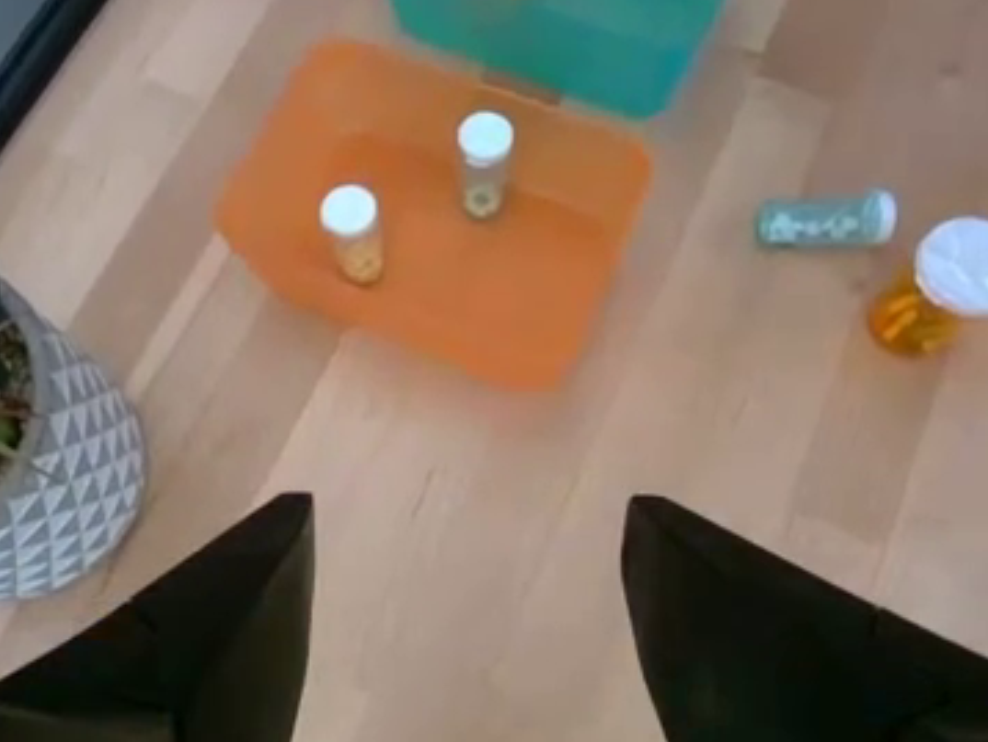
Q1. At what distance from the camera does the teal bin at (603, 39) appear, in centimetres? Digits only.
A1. 45

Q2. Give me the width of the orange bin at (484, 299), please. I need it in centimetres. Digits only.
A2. 13

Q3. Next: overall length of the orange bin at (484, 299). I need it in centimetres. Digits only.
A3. 20

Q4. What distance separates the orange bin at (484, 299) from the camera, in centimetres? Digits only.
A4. 48

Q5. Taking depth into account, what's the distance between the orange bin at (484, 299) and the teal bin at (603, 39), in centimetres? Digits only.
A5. 14

